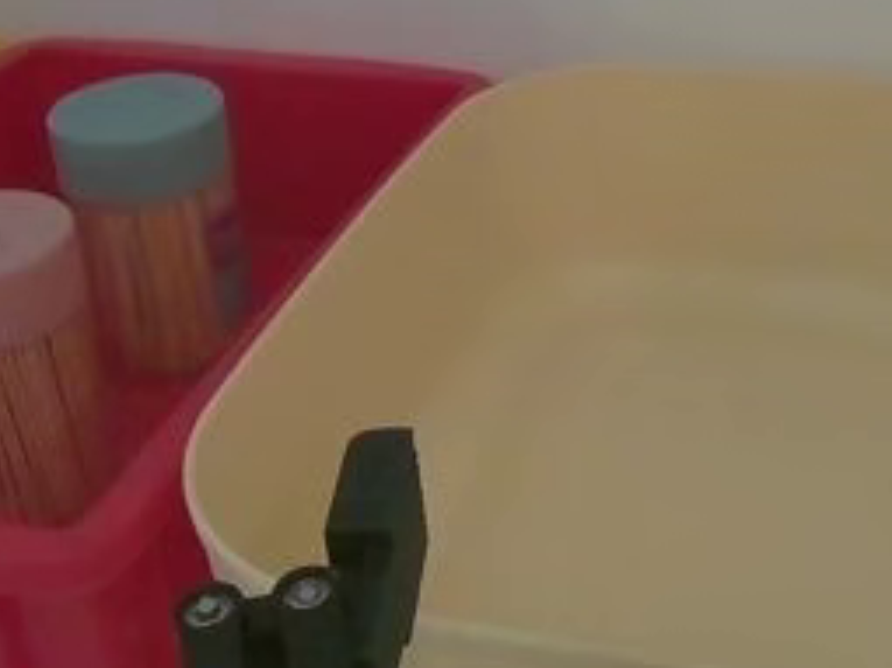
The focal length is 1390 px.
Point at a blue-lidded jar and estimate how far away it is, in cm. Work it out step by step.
Pixel: (141, 141)
Opposite edges: (131, 79), (174, 373)
Apparent size = √((174 - 131)² + (373 - 79)²) = 297 px
Physical size ≈ 9.0 cm
Depth = focal length · physical size / apparent size = 1390 · 9.0 / 297 = 42.1 cm
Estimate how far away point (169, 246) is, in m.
0.401
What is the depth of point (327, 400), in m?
0.332
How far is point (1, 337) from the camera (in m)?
0.326
